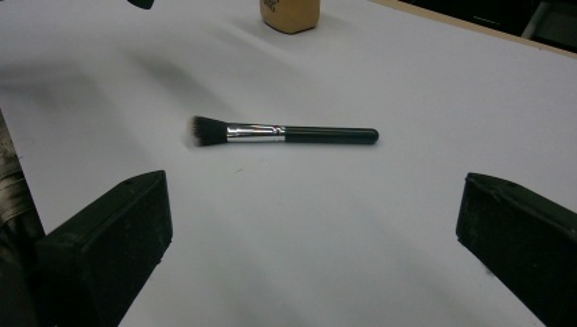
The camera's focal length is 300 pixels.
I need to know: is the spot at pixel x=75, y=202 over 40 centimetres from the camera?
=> No.
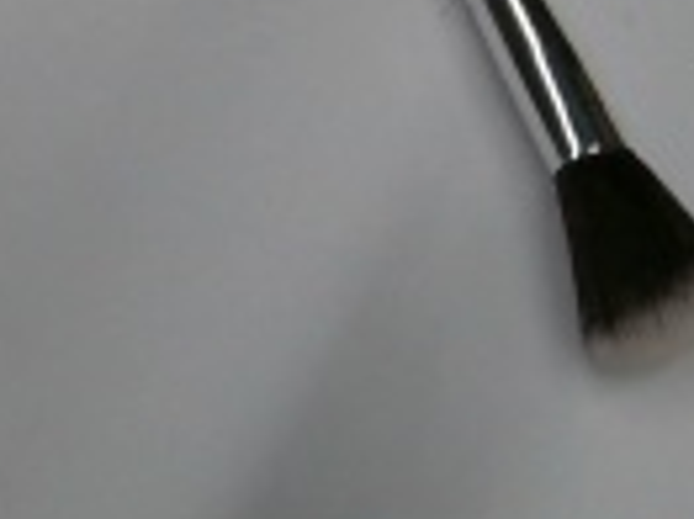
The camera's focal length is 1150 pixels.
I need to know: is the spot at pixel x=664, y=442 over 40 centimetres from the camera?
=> No.
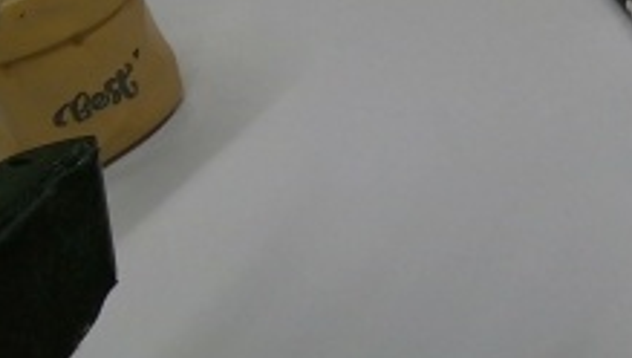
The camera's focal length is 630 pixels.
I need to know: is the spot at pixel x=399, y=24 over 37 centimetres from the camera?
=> No.
